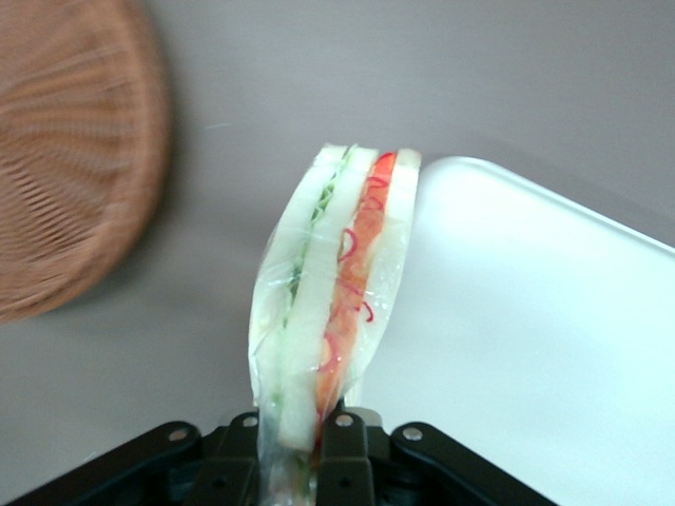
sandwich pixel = (334, 285)
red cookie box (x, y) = No red cookie box visible.
